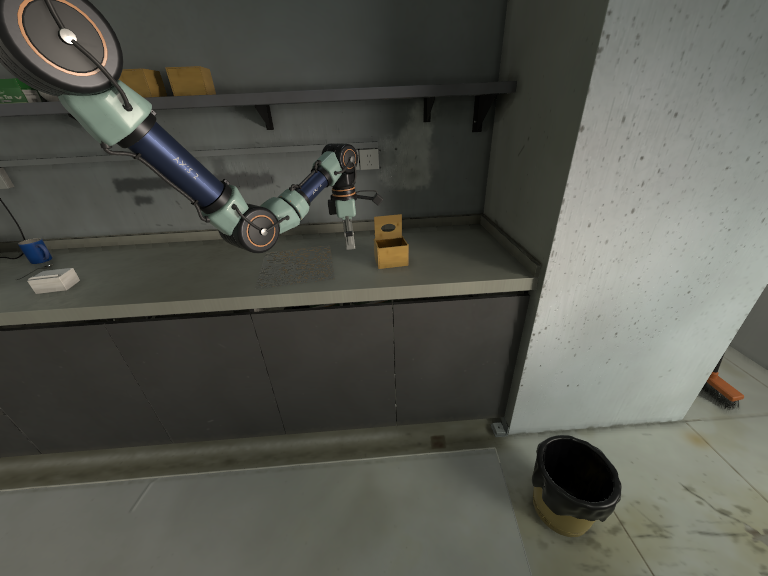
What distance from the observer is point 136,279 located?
49.68 inches

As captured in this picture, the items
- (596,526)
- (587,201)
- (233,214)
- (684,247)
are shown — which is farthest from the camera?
(596,526)

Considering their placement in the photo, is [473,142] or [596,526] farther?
[473,142]

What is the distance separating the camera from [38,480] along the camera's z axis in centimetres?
143.0

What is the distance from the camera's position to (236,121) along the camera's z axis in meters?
1.387

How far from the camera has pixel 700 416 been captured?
1.575 m

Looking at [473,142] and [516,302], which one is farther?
[473,142]

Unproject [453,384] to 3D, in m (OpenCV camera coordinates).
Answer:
(0.307, 0.426, 1.416)

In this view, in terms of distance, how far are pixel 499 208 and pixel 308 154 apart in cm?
90.3

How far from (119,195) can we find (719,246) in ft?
7.993

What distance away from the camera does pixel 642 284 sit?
3.774 ft

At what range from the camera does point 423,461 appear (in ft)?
4.696

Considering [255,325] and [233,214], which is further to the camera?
[255,325]

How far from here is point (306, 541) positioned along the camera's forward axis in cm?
118.4

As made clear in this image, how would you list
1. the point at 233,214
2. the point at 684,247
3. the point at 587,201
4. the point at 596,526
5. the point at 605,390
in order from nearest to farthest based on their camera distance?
the point at 233,214, the point at 587,201, the point at 684,247, the point at 596,526, the point at 605,390

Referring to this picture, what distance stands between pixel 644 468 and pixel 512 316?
904 millimetres

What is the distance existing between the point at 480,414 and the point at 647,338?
2.478ft

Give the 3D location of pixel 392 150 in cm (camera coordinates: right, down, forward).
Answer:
(3.9, -63.5, 148.3)

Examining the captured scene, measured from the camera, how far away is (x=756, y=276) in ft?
3.818

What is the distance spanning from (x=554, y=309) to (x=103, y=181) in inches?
79.40

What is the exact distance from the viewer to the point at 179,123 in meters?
1.378

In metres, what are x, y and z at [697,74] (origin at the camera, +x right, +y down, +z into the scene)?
(0.817, -0.556, 0.836)

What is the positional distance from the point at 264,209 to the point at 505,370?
1.187 metres
